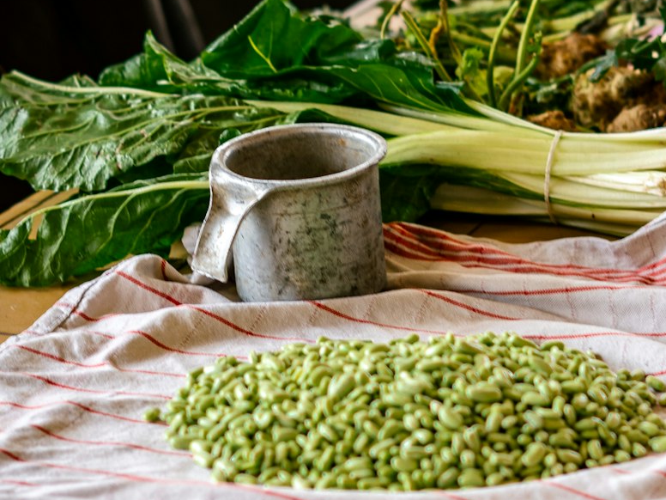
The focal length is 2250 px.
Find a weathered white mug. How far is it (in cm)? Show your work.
Pixel: (295, 214)
Opposite edges: (192, 260), (378, 175)
Apparent size = √((378 - 192)² + (260 - 175)²) = 205 px
Actual size ≈ 13.2 cm
Distance = focal length × actual size / apparent size = 2250 × 13.2 / 205 = 144.9 cm
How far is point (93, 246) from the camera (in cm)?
150.8
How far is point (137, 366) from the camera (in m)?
1.42
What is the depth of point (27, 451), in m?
1.35
